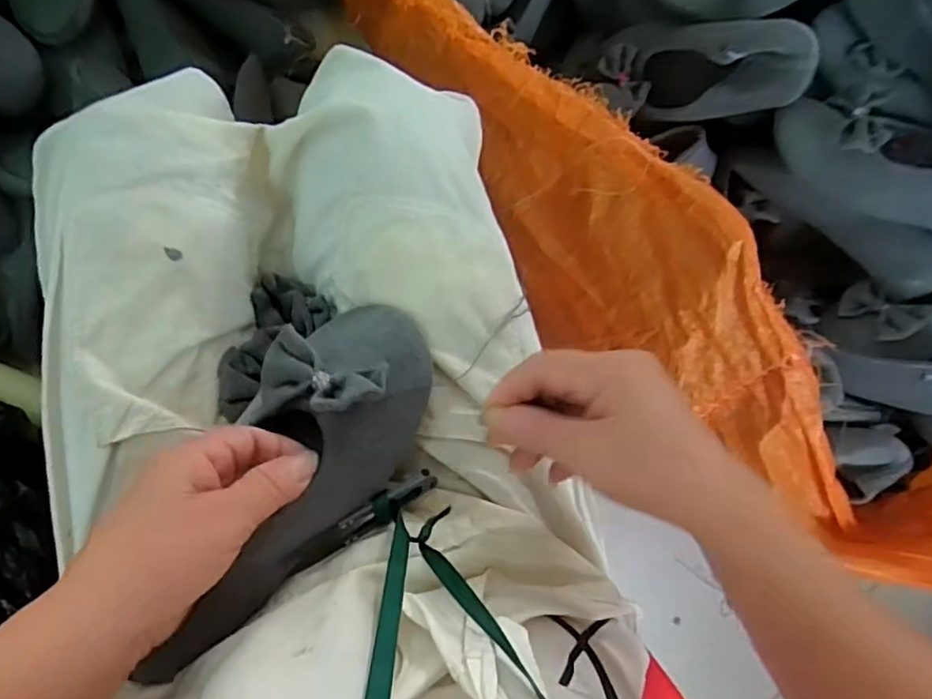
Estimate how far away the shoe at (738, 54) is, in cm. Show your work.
Edges: (597, 69), (819, 59)
Real size parallel to the image plane ≈ 21.9 cm
Apparent size = sqrt((819 - 597)^2 + (69 - 59)^2) = 222 px
Focal length ≈ 630 px
Depth = focal length * real size / apparent size = 630 * 21.9 / 222 = 62.1 cm
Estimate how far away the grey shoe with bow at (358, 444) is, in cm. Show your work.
Edges: (410, 318), (135, 681)
Real size parallel to the image plane ≈ 25.2 cm
Apparent size = sqrt((410 - 135)^2 + (681 - 318)^2) = 455 px
Depth = focal length * real size / apparent size = 630 * 25.2 / 455 = 34.9 cm
